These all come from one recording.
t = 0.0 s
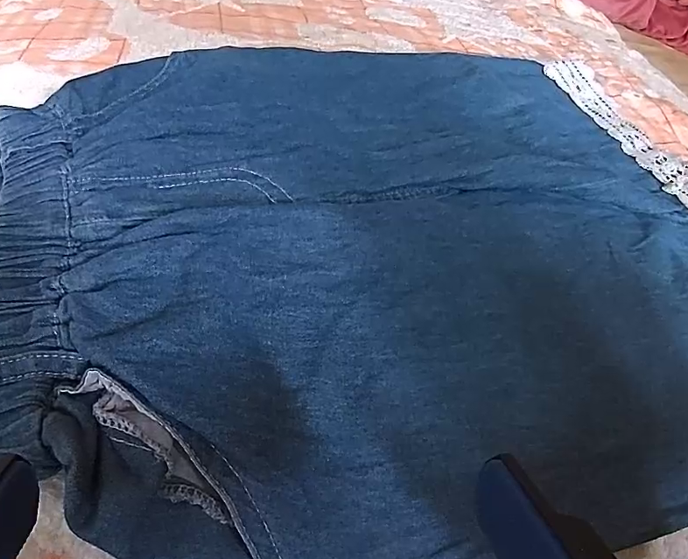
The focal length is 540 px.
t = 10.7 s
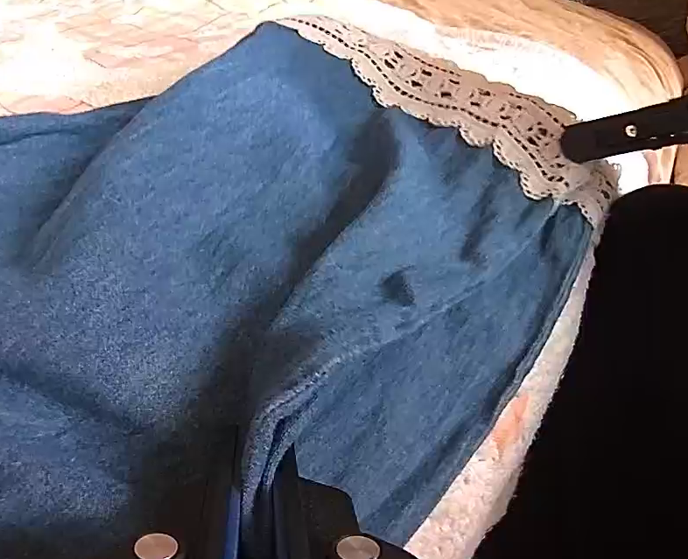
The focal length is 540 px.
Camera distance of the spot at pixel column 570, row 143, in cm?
24.3 cm.
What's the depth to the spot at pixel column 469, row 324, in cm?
18.0 cm.
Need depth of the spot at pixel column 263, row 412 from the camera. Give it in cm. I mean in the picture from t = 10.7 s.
11.5 cm.
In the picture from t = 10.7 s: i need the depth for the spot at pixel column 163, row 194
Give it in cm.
16.7 cm.
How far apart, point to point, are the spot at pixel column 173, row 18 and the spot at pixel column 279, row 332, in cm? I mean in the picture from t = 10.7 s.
36.4 cm.
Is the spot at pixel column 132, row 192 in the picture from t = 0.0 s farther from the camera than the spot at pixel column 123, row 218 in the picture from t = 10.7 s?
Yes.
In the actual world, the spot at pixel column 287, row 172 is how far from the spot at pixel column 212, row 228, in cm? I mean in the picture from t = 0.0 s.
5.6 cm.
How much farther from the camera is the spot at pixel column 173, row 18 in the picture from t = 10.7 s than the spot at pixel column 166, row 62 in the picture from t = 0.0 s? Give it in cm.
9.1 cm.
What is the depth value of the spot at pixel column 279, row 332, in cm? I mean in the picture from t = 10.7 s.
14.1 cm.
